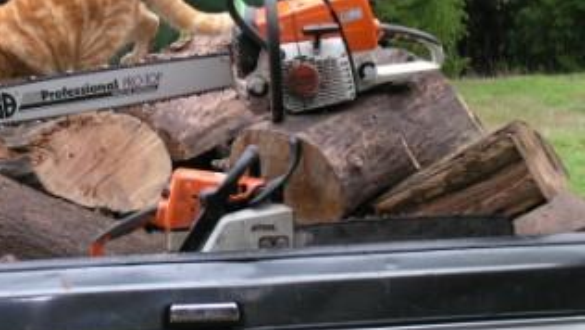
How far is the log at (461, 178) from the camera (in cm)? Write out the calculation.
Edge pixels: (380, 216), (537, 131)
Physical size ~ 36.2 cm
Size in the image = sqrt((537 - 380)**2 + (216 - 131)**2) = 179 px
Focal length ~ 2080 px
Depth = focal length * physical size / size in the image = 2080 * 36.2 / 179 = 420.6 cm
